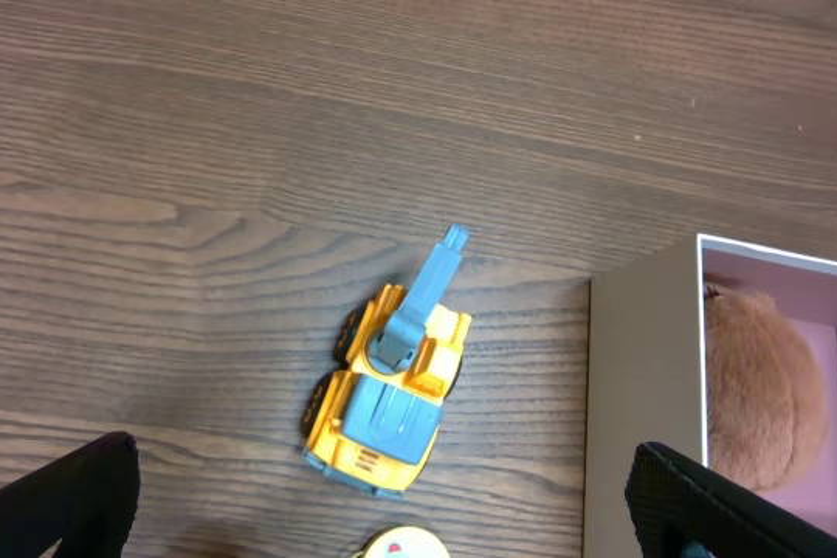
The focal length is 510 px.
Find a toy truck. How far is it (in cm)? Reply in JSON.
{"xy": [372, 417], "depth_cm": 21.4}
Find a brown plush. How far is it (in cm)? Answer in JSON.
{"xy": [768, 419], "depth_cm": 24.3}
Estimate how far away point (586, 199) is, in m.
0.341
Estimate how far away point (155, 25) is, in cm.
31.6
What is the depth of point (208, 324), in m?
0.277
